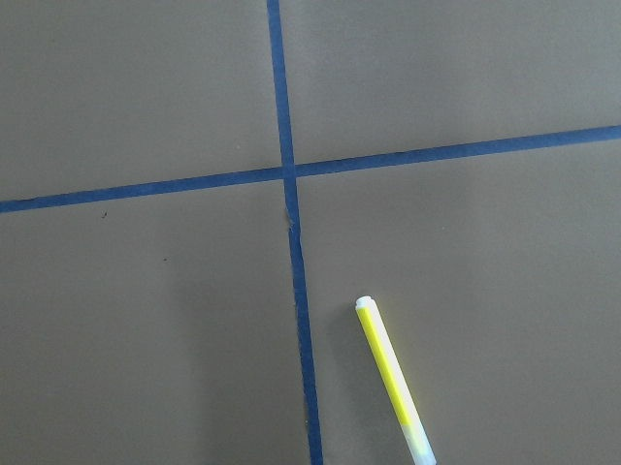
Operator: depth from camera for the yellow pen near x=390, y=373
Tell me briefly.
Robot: Estimated at 33.6 cm.
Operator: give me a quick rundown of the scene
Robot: A flat grey surface is crossed by two dark blue lines that meet near the upper middle. A slim yellow stick with pale ends lies at a slant in the lower right part, with its lower end close to the bottom edge.
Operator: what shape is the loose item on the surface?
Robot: thin, straight stick
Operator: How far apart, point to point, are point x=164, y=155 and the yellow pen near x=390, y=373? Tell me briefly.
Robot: approx 25.1 cm
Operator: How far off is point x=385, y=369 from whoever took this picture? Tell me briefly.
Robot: 33.7 cm or so.
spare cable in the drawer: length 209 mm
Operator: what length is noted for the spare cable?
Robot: The spare cable is noted as 209 mm long.
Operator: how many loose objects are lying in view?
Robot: just one
